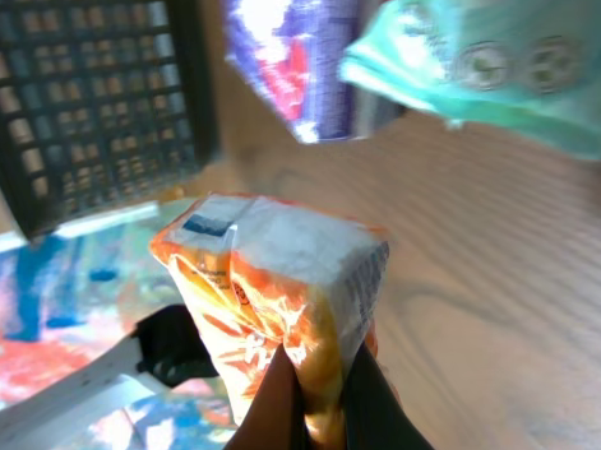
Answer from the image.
The spot at pixel (120, 284) is farther from the camera than the spot at pixel (272, 426) by 105.3 cm.
The distance between the camera and the spot at pixel (527, 151) comes out to 14.1 cm.
The estimated distance from the spot at pixel (272, 426) to the spot at pixel (158, 315) is 49.8 cm.
